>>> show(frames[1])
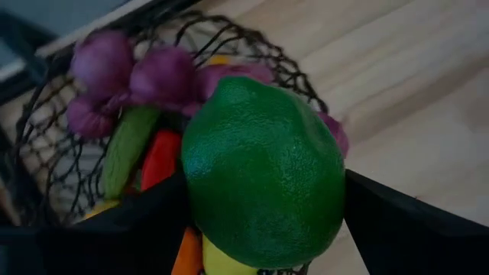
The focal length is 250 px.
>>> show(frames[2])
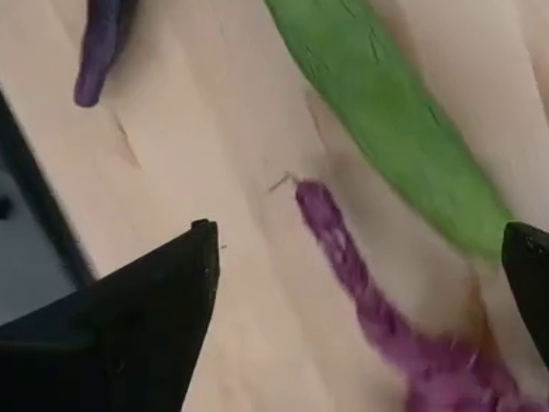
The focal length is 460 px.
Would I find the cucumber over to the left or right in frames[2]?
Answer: Right.
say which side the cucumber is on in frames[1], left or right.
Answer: Left.
